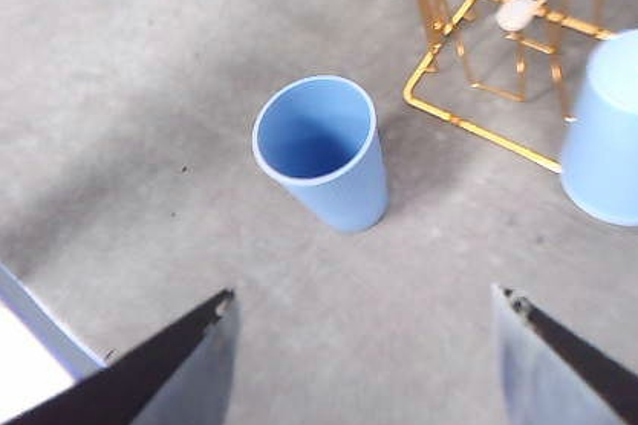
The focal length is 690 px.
[request] From the wrist camera, does the ribbed blue cup at pixel (315, 136) show up left or right of the gripper?
[reply] left
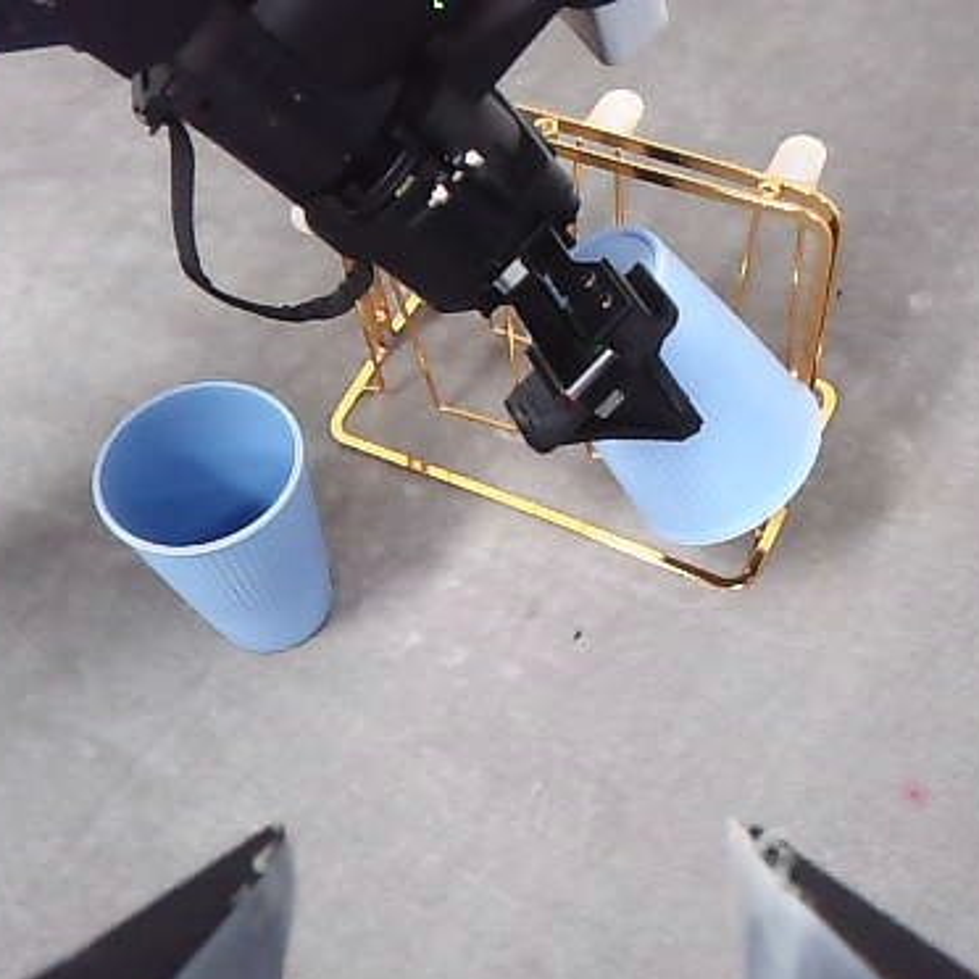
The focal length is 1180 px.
[request] From the wrist camera, does the ribbed blue cup at pixel (203, 485) show up left or right of the gripper?
[reply] left
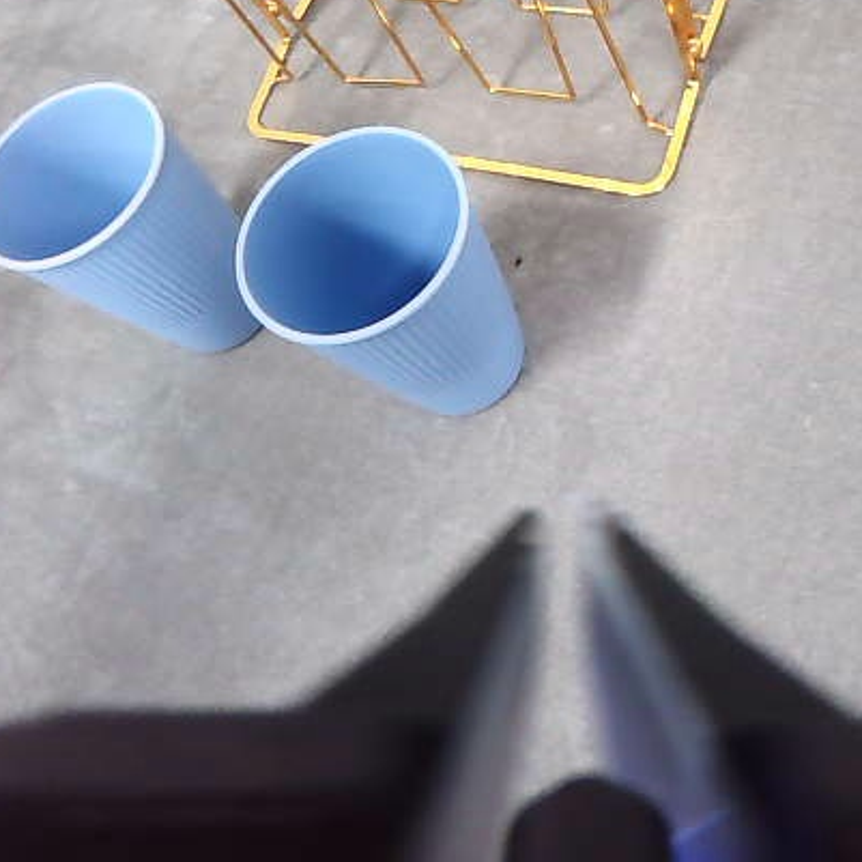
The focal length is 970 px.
[request] From the wrist camera, does the ribbed blue cup at pixel (366, 265) show up left or right of the gripper?
[reply] left
